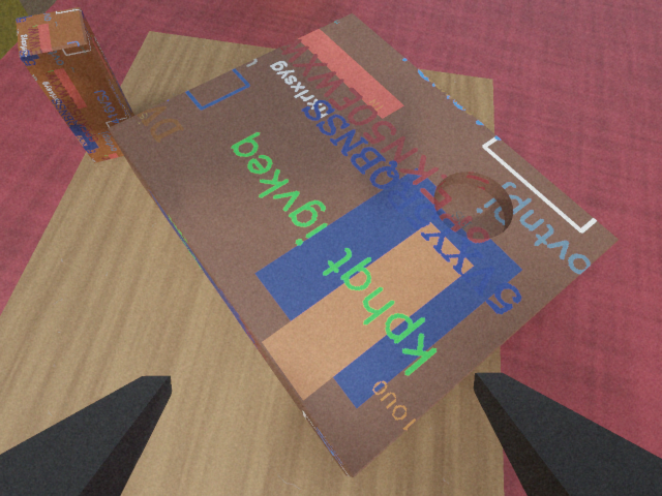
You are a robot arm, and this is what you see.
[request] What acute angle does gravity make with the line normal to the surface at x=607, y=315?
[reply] Approximately 0°
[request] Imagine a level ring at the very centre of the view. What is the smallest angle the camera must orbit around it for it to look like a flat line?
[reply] Approximately 63°
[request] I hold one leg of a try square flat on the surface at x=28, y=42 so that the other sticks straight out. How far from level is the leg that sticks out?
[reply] Approximately 90°
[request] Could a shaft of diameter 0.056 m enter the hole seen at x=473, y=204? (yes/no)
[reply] No
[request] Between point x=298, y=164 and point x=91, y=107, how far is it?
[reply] Approximately 0.100 m
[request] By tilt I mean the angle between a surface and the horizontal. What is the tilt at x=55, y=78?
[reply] Approximately 90°
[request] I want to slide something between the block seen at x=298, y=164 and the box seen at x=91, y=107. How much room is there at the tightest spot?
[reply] Approximately 0.012 m
